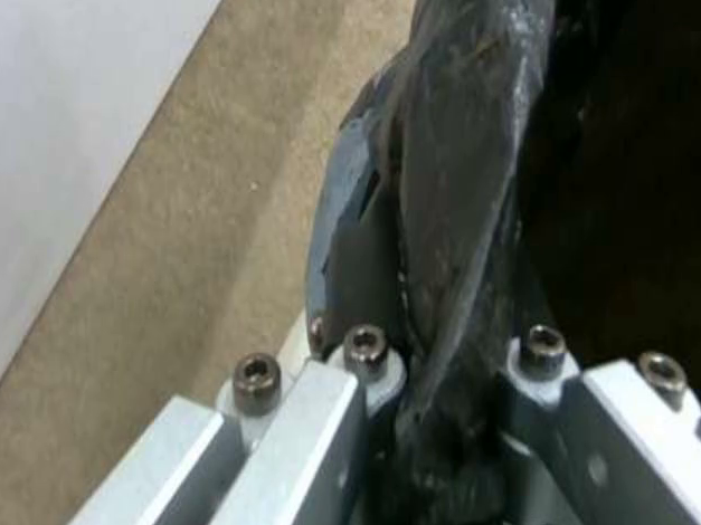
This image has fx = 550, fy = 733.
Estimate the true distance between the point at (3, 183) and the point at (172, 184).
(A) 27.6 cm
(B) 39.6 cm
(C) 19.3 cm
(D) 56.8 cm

C

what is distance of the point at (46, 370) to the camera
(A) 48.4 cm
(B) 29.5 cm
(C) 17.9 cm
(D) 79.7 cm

A

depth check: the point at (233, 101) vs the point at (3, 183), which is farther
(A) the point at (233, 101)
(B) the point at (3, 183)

A

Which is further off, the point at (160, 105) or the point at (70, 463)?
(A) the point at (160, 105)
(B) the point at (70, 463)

A

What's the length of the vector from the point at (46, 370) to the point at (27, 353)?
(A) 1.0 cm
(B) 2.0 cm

B

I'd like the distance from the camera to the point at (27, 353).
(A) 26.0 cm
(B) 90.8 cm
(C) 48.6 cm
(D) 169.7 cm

C

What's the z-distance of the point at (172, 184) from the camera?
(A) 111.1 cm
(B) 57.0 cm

B

